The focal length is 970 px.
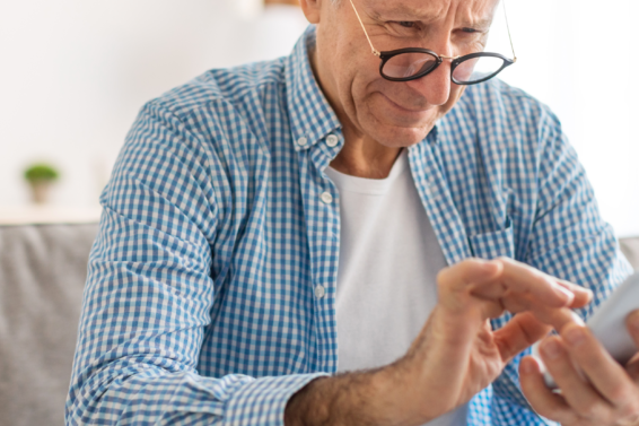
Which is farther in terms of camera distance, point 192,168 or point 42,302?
point 42,302

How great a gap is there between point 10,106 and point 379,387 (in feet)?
10.1

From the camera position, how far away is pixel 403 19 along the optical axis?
1.11 metres

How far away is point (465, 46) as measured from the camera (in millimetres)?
1152

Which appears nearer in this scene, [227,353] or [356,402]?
[356,402]

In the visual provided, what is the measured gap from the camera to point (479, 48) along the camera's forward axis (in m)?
1.17

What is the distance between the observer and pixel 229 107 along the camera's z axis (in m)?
1.23

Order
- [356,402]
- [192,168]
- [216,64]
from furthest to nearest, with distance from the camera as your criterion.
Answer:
[216,64] → [192,168] → [356,402]

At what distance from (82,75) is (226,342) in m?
2.86

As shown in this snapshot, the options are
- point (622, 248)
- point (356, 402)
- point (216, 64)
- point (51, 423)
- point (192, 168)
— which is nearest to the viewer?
point (356, 402)

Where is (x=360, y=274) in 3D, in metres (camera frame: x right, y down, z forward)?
(0.05, 0.08, 1.23)

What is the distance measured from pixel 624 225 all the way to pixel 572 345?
6.57 ft

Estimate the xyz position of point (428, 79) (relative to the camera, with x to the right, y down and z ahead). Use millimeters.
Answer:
(126, -154, 1123)

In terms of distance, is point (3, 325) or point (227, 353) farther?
point (3, 325)

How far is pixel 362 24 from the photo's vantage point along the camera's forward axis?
1.14m

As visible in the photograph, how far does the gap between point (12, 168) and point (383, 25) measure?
2.83 metres

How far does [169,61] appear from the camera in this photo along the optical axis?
4009 mm

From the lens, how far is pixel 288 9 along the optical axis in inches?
148

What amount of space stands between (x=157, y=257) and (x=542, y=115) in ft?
1.95

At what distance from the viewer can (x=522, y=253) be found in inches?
52.1

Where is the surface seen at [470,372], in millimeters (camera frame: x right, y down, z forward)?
(140, 148, 906)

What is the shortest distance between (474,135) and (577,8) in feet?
5.56

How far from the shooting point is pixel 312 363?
1.17m
